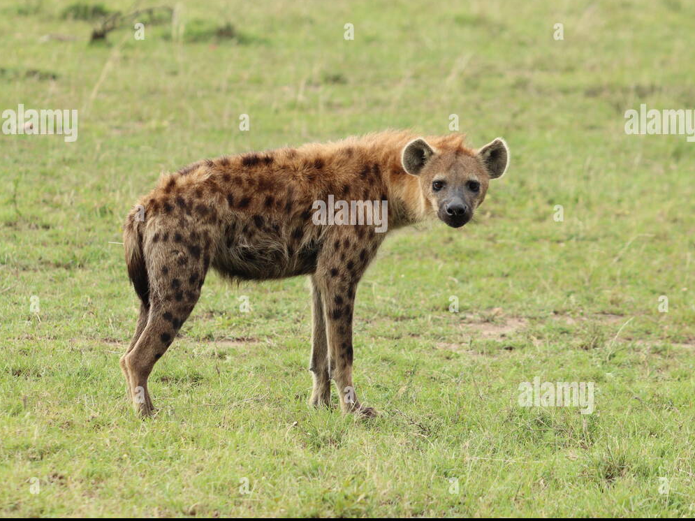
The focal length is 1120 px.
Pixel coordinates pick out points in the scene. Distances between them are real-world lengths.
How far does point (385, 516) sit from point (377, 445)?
71cm

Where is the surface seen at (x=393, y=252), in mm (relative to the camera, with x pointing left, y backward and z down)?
(-340, -8280, -59)

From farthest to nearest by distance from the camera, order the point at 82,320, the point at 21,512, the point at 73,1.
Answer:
1. the point at 73,1
2. the point at 82,320
3. the point at 21,512

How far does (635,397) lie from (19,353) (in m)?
3.28

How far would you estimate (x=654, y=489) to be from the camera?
4.83 meters

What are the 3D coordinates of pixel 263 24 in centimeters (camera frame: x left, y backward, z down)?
(99, -1320, -277)

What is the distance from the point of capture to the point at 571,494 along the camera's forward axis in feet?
15.5

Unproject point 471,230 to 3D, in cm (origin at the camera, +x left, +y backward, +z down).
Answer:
(-96, -871, -24)

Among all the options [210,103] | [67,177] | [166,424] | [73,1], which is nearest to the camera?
[166,424]

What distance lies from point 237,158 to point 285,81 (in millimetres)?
6179

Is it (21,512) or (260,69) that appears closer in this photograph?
(21,512)

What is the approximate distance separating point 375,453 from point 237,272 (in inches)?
46.0

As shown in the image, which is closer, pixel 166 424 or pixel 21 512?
pixel 21 512

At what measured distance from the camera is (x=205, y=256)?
204 inches

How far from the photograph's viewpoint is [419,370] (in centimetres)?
632

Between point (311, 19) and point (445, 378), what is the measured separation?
8.09 meters

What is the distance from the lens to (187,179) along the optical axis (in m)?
5.23

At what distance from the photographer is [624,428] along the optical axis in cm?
555

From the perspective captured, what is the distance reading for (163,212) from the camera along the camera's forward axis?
512 centimetres

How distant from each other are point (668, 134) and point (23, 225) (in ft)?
20.5

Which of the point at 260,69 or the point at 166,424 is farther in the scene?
the point at 260,69

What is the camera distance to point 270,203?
5412mm

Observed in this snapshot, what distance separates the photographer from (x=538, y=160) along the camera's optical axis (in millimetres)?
9978
